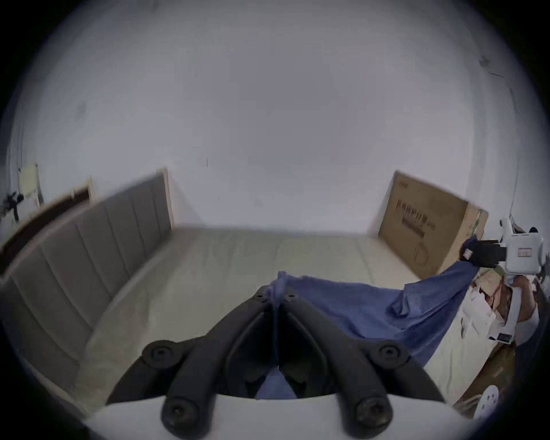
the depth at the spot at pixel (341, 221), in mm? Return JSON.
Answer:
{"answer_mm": 1068}
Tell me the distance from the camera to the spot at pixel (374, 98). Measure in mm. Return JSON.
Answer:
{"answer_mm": 706}
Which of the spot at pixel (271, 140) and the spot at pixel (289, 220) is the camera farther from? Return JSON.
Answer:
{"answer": "spot at pixel (289, 220)"}
